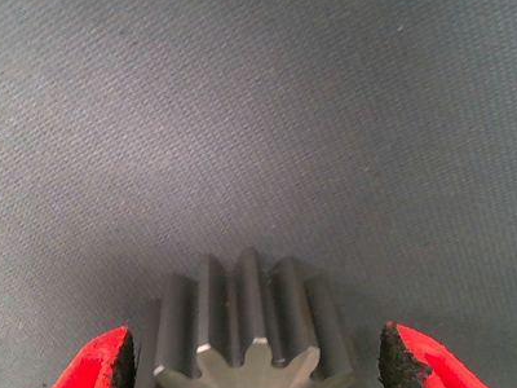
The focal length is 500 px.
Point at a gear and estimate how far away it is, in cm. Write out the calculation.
Location: (246, 382)
Edges: (140, 365), (354, 379)
Size in the image = sqrt((354 - 140)^2 + (379 - 365)^2) = 214 px
Real size ≈ 3.6 cm
Distance from the camera = focal length * real size / size in the image = 500 * 3.6 / 214 = 8.4 cm
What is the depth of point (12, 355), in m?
0.11
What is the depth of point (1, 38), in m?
0.07
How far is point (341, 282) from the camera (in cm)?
9.9
